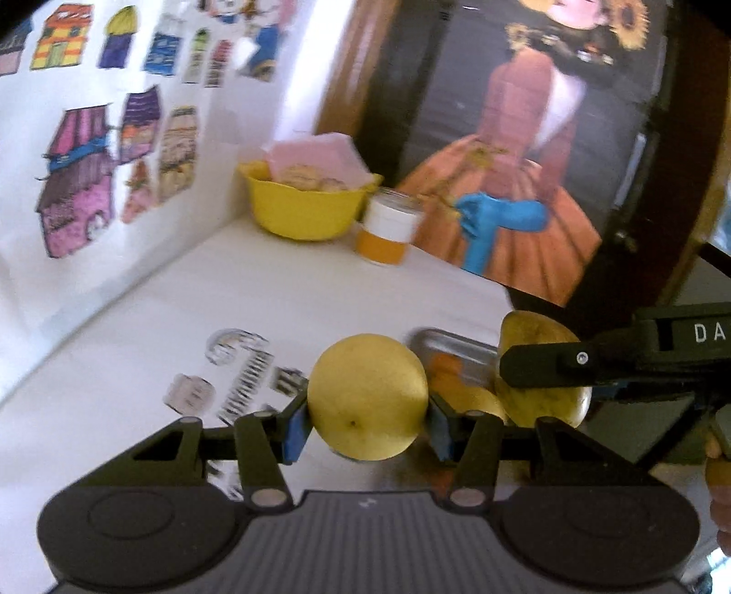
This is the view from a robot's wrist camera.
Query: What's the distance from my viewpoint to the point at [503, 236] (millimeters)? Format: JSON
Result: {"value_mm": 812}
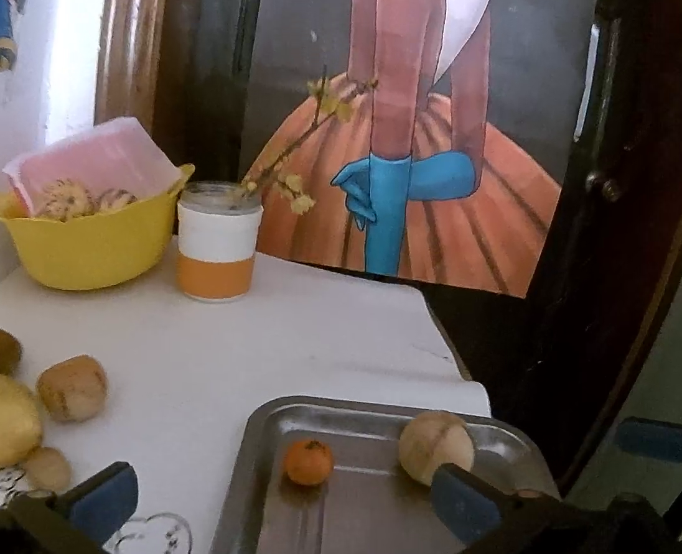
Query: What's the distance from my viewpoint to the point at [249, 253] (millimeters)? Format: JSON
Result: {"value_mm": 444}
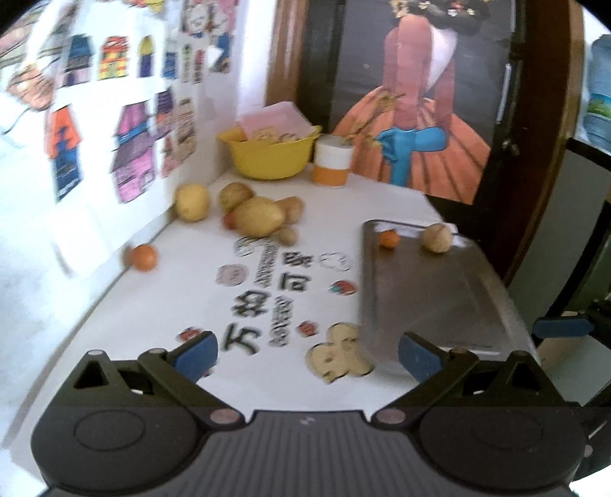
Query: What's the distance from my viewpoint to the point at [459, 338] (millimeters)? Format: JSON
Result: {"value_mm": 265}
